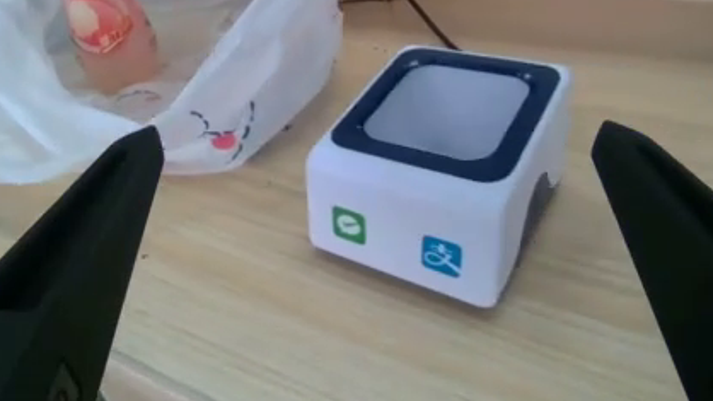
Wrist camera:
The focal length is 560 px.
<question>Checking: how far is the surface at (212, 171) from my camera right now?</question>
<answer>About 336 mm</answer>
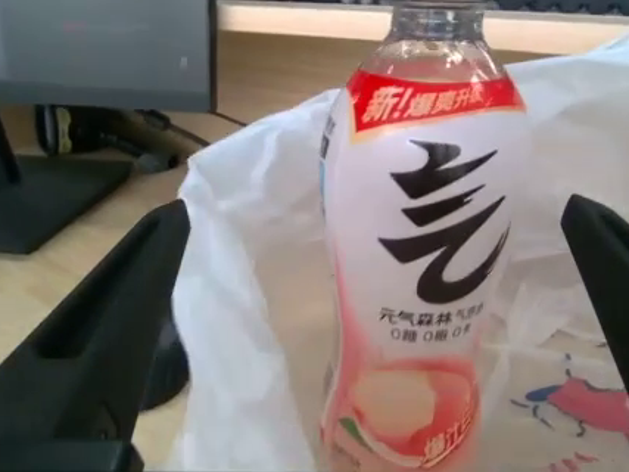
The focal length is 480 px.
<question>Checking: how far is the bottle at (427, 248) from my camera right now?</question>
<answer>About 135 mm</answer>
